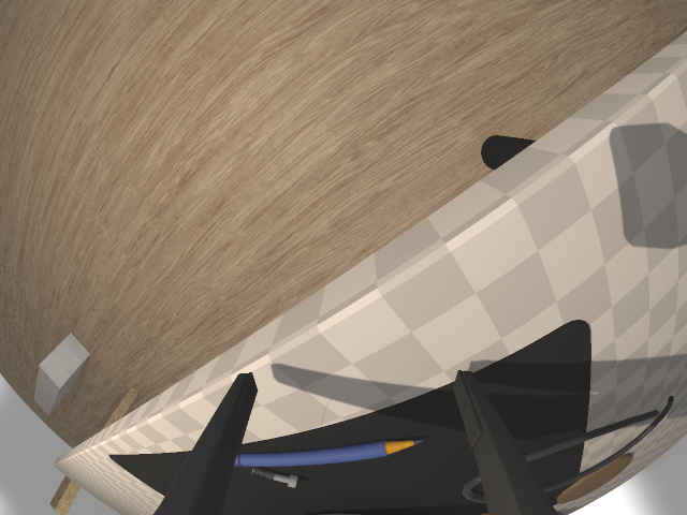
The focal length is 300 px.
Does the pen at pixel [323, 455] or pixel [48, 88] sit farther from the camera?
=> pixel [48, 88]
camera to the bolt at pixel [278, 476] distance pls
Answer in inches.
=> 5.3 inches
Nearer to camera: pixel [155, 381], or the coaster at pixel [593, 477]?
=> the coaster at pixel [593, 477]
